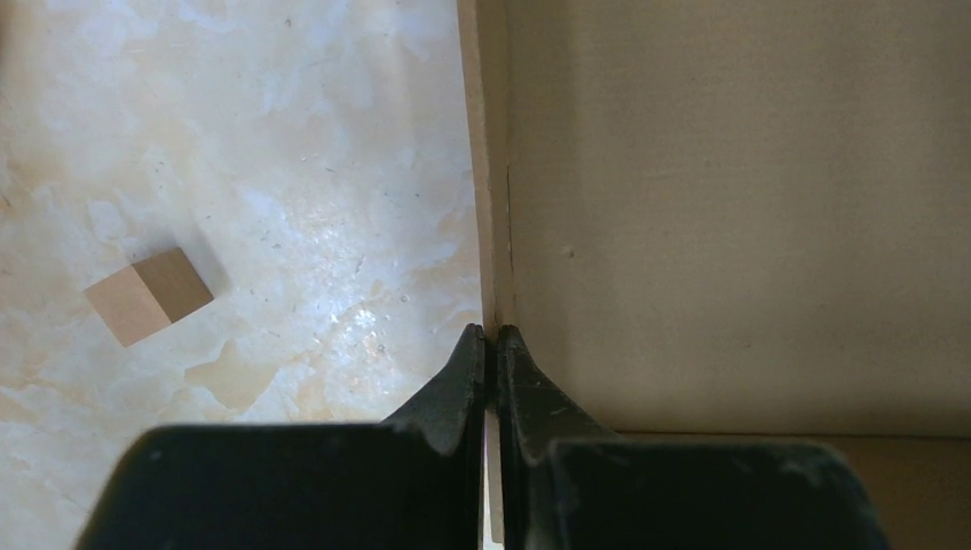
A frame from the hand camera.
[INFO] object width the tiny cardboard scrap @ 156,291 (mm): 24
